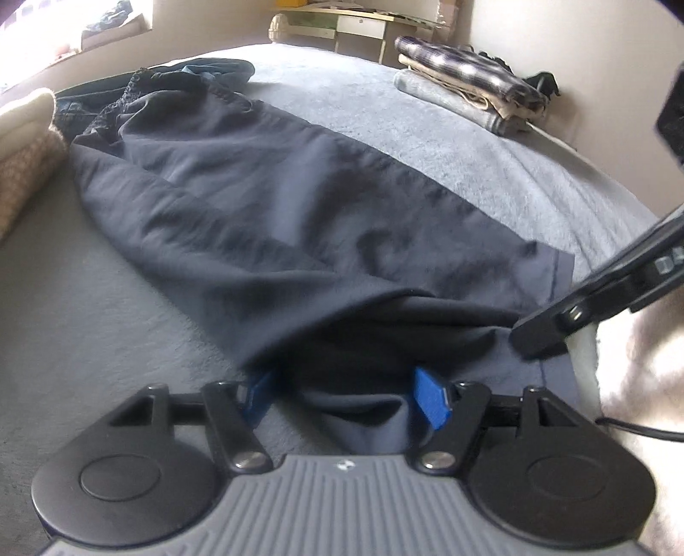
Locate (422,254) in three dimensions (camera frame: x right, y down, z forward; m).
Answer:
(0.056, -0.031, 0.225)

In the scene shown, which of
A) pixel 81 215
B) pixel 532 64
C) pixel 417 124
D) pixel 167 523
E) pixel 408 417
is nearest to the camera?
pixel 167 523

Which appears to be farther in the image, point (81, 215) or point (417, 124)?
point (417, 124)

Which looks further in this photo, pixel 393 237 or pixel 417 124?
pixel 417 124

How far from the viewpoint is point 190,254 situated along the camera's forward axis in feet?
0.533

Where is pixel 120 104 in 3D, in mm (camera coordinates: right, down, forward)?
(-264, -231, 262)

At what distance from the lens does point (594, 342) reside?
0.702 ft

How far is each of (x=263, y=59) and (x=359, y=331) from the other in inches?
34.26

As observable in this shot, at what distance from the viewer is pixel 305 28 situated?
1.340m

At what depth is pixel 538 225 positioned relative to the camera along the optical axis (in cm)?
29.1

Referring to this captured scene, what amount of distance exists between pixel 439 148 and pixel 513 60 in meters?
1.562

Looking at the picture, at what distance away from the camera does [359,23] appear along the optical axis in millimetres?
1142

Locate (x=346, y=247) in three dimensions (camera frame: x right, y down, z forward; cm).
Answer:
(0.3, -3.3, 21.0)

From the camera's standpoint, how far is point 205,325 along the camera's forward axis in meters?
0.156

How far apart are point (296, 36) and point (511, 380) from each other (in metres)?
2.044

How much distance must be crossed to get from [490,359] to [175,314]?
180 mm

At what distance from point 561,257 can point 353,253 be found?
19.2 centimetres

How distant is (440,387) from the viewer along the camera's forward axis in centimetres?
10.5

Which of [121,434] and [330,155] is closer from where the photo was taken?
[121,434]

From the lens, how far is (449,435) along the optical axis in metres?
0.071

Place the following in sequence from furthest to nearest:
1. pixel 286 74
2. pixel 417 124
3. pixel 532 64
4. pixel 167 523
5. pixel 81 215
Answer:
pixel 532 64
pixel 286 74
pixel 417 124
pixel 81 215
pixel 167 523

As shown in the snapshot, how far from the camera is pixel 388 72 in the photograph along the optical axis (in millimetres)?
684

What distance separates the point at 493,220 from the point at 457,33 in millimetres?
1798
